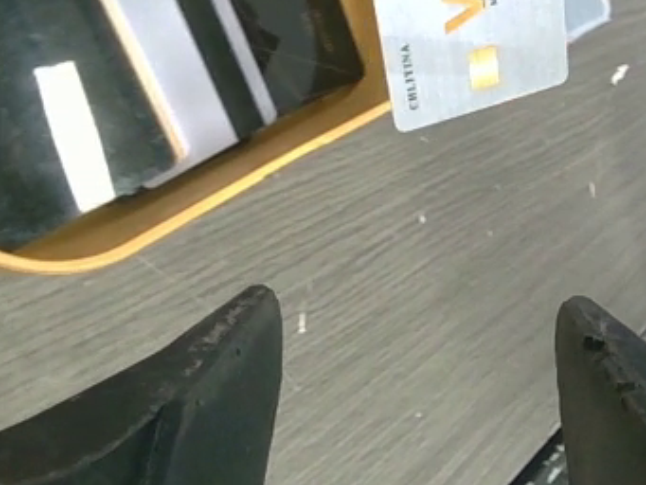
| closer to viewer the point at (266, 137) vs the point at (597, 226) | the point at (266, 137) |
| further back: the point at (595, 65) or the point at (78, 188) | the point at (595, 65) |
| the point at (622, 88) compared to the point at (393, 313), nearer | the point at (393, 313) |
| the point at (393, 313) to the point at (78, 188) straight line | 14.3 centimeters |
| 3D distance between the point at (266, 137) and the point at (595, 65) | 28.2 centimeters |
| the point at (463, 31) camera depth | 20.8 centimeters |
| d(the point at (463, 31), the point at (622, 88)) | 31.9 centimeters |
